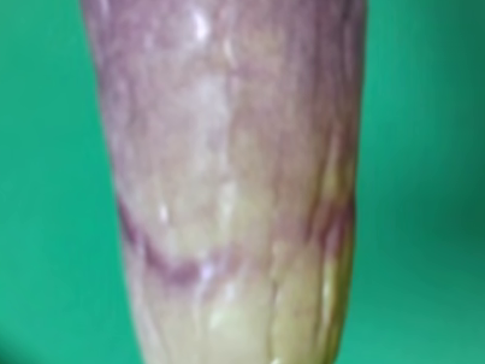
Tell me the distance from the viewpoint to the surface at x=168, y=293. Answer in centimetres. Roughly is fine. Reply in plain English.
Roughly 8 cm from the viewpoint.
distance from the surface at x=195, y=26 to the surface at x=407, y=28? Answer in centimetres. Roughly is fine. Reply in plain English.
Looks like 23 cm.
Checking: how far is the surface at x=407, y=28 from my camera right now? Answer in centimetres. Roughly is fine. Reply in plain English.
Maybe 29 cm.
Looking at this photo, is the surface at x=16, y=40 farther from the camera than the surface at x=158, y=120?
Yes.
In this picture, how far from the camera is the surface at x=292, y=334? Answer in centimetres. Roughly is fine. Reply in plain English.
The camera is 8 cm from the surface at x=292, y=334.
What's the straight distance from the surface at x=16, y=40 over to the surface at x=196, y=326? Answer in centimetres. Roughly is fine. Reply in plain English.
About 24 cm.
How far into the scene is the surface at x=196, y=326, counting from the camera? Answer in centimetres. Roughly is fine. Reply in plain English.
8 cm.
